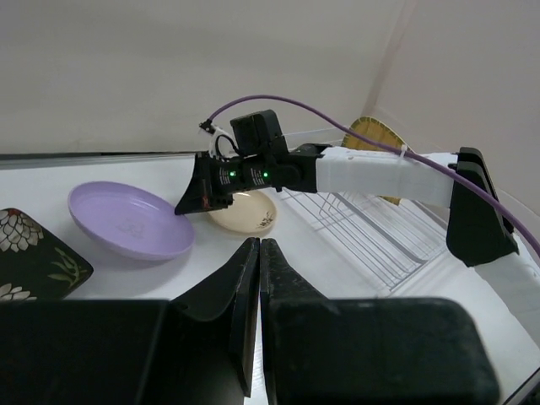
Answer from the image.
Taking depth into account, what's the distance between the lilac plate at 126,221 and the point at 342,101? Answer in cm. About 70.4 cm.
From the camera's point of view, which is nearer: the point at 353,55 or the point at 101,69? The point at 101,69 is closer to the camera.
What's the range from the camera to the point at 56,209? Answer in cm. Close to 54.7 cm.
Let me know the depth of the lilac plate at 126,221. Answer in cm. Its depth is about 55.2 cm.
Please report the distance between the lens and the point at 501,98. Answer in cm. The point at 501,98 sits about 73.4 cm away.
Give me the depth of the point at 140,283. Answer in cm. Looks like 48.5 cm.
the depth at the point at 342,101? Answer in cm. Roughly 97.6 cm from the viewpoint.
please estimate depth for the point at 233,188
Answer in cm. Its depth is about 55.0 cm.
